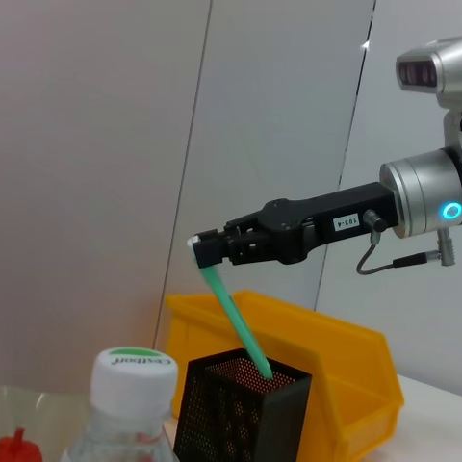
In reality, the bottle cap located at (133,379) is 0.031 m wide.
